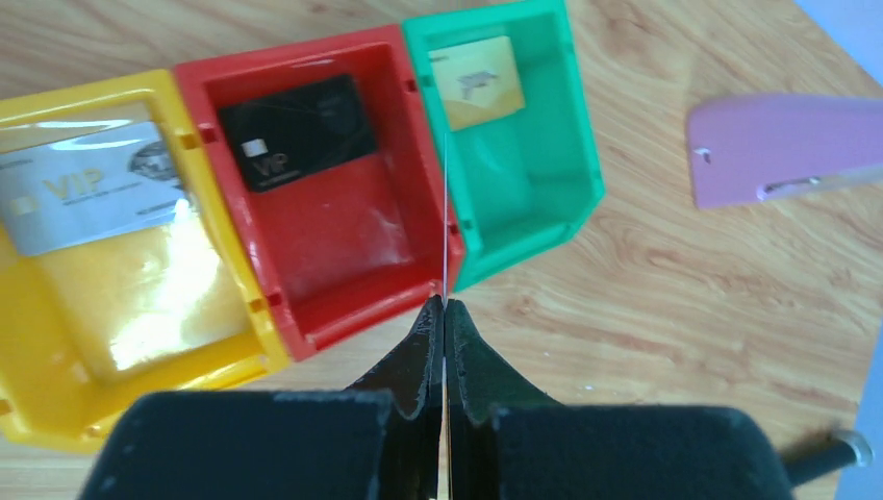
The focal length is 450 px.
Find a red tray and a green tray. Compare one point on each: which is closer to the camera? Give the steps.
Red tray: at (348, 270), depth ≈ 33.3 cm
Green tray: at (525, 184), depth ≈ 38.9 cm
Comparison: 33.3 < 38.9
Closer: red tray
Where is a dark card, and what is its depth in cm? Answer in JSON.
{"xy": [299, 130], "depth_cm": 28.4}
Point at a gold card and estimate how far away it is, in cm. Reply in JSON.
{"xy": [473, 67], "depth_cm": 32.4}
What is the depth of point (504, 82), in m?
0.336
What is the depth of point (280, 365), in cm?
27.7
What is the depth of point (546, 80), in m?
0.325
